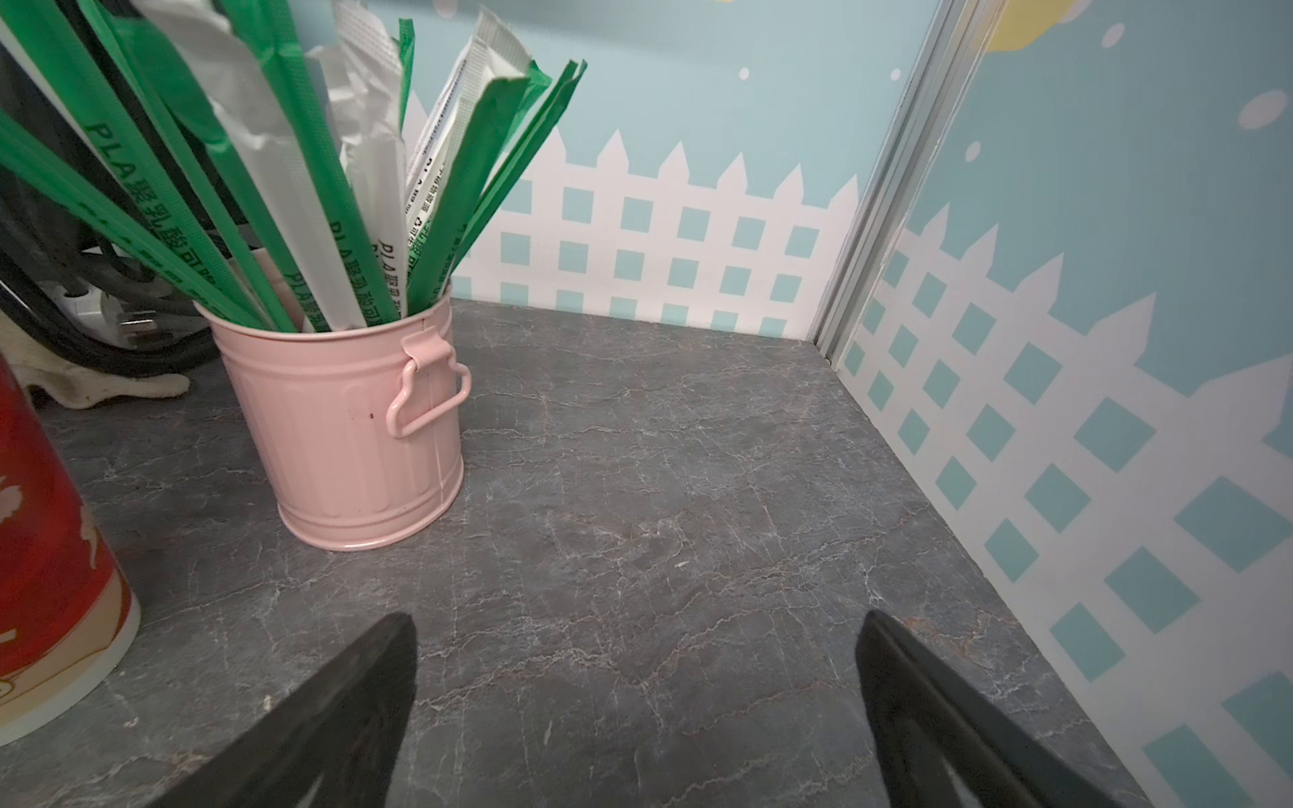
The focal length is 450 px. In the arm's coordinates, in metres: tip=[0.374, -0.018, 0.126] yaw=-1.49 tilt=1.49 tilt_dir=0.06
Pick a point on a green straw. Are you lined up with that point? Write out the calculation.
Green straw: pixel (204, 192)
Going straight down, the gripper lands: below the picture
Error right in the picture ≈ -0.156 m
Error up in the picture ≈ 0.108 m
Picture right, in the arm's axes = (cos(yaw), sin(yaw)) = (cos(-1.49), sin(-1.49)) = (0.081, -0.997)
Picture up, in the arm's axes = (-sin(yaw), cos(yaw)) = (0.997, 0.081)
Move = error right × picture right + error up × picture up = -0.156 × (0.081, -0.997) + 0.108 × (0.997, 0.081) = (0.095, 0.164) m
Target = tip + move = (0.374, -0.018) + (0.095, 0.164) = (0.469, 0.146) m
Distance to move = √(0.095² + 0.164²) = 0.190 m
Lined up (within 0.02 m)? 0.190 ≥ 0.02, so no
